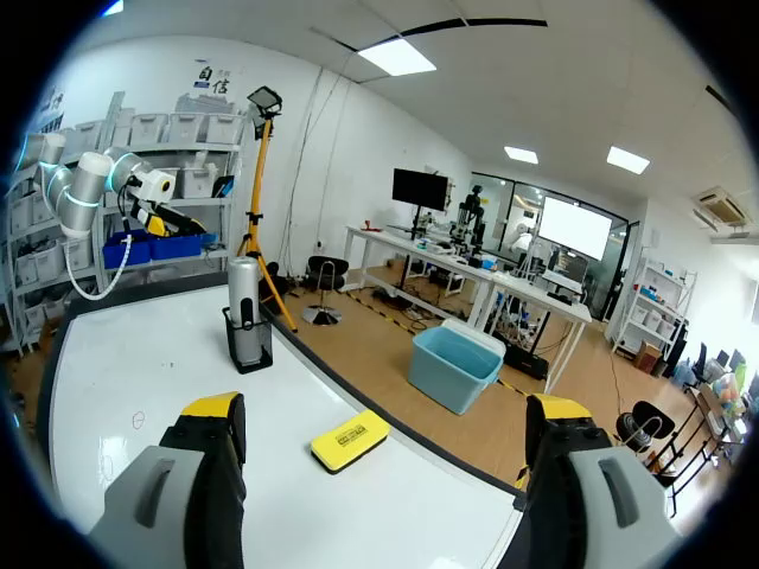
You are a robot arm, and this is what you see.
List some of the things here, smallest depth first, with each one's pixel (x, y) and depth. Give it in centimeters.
- yellow whiteboard eraser: [337, 448]; 26.2 cm
- silver thermos bottle: [243, 273]; 32.8 cm
- black bottle holder: [260, 332]; 37.7 cm
- white long table: [578, 314]; 126.8 cm
- light blue plastic bin: [450, 368]; 132.9 cm
- white projection screen: [585, 231]; 145.3 cm
- white long table: [483, 279]; 167.8 cm
- yellow tripod: [249, 243]; 180.0 cm
- black stool: [324, 274]; 185.2 cm
- black monitor: [415, 187]; 240.1 cm

